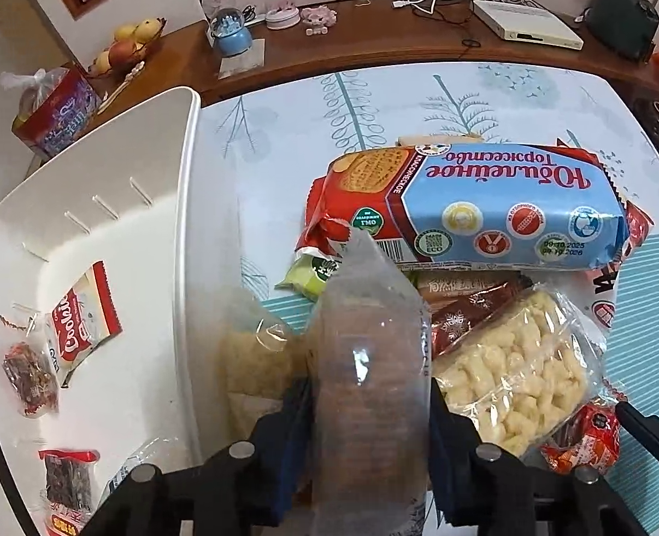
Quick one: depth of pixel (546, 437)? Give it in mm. 118 millimeters
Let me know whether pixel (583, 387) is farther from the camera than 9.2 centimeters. yes
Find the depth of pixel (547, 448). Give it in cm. 12.6 centimeters
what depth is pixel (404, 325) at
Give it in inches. 3.7 inches
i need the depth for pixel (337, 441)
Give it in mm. 86 millimeters
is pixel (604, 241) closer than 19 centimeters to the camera yes
